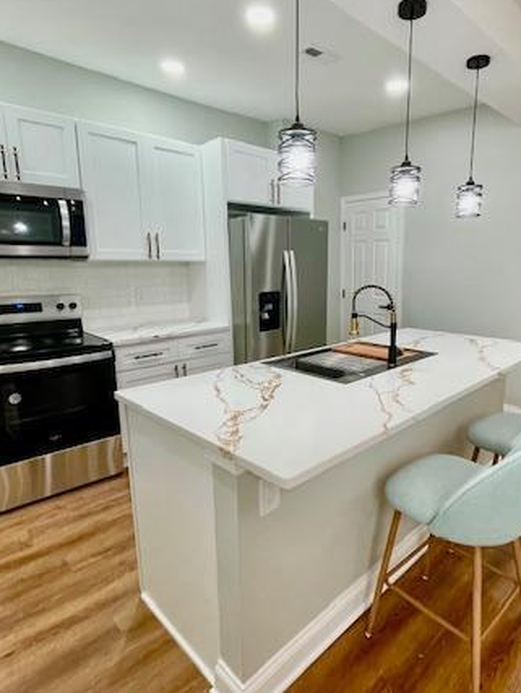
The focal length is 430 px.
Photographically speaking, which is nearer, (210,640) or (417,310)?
(210,640)

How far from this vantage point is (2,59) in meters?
2.87

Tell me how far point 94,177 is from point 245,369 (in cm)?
189

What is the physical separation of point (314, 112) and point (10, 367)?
10.6ft

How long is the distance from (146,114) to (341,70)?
1547 millimetres

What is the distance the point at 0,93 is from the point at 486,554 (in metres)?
3.91

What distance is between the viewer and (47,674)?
1665mm

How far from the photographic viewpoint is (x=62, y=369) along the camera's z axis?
2761mm

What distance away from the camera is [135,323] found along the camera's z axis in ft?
12.0

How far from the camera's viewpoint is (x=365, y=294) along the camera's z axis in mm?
4650

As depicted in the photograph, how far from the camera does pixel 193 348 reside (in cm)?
341

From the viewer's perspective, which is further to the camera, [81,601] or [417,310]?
[417,310]

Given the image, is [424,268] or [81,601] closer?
[81,601]

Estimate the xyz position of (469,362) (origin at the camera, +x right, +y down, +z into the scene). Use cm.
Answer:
(105, 8, 206)

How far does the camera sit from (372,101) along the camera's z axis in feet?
11.7

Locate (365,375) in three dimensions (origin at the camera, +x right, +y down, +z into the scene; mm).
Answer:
(477, 128, 1881)

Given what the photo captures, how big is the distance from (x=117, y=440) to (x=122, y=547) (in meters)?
0.84

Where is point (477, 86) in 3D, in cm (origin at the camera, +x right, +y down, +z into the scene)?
(136, -162, 252)

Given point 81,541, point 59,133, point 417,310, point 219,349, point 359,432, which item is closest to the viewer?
point 359,432

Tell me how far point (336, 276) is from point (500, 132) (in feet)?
6.97

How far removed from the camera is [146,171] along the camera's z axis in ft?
10.7

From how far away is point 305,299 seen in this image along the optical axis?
3.82m

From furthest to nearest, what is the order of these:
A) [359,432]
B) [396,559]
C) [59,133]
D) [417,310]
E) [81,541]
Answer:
[417,310] > [59,133] > [81,541] > [396,559] > [359,432]
